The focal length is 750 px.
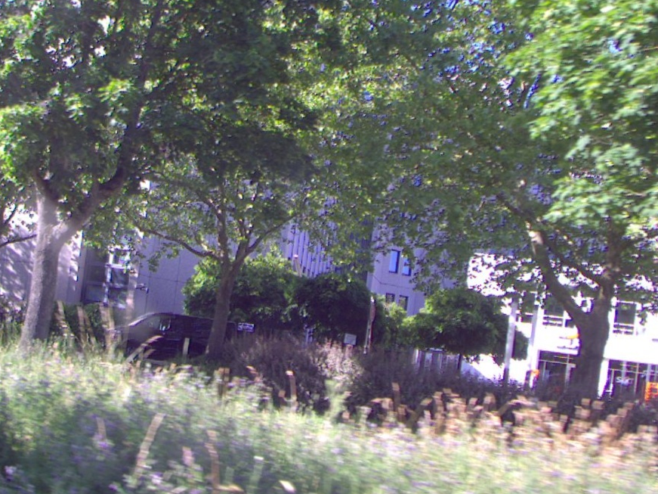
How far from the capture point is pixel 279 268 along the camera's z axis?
3754 centimetres

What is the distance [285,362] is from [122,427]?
13.1 m

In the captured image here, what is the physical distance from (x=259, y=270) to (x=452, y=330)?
817 cm

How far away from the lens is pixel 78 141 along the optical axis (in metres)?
11.2

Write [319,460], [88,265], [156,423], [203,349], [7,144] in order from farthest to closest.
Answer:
[88,265], [203,349], [7,144], [319,460], [156,423]

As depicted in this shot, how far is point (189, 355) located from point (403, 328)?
14.3 metres

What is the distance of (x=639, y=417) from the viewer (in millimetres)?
16036

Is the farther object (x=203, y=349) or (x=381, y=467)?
(x=203, y=349)

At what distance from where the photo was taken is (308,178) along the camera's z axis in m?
17.2

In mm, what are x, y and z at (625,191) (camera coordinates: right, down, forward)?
(4006, -682, 11065)

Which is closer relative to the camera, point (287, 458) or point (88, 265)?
point (287, 458)

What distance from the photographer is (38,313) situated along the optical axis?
13.9 meters

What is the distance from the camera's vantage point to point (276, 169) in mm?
15218

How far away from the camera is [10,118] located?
9.86 m

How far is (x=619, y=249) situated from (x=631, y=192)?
428 inches

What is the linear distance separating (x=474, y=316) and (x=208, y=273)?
13243 millimetres

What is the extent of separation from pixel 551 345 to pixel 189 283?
20.8m

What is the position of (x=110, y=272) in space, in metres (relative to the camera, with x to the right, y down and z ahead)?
(-12.90, 1.43, 42.78)

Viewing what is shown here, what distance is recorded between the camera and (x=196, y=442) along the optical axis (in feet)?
16.1

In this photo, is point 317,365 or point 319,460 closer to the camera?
point 319,460

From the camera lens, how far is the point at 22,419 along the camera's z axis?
4.71 metres

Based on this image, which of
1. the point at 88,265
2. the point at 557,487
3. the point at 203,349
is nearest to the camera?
the point at 557,487

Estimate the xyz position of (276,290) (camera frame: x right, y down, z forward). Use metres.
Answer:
(-2.65, 2.04, 36.51)
